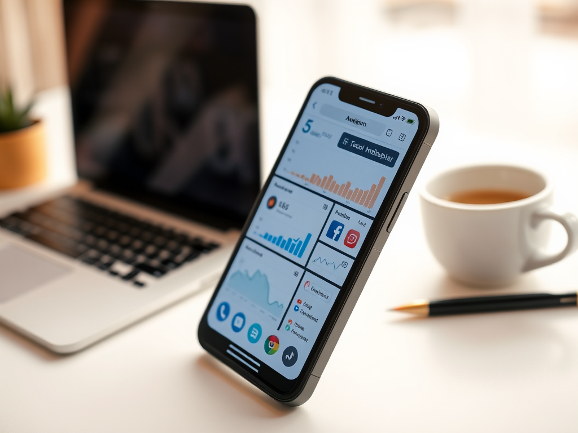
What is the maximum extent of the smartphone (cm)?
around 14 centimeters
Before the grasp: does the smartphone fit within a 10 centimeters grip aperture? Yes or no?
yes
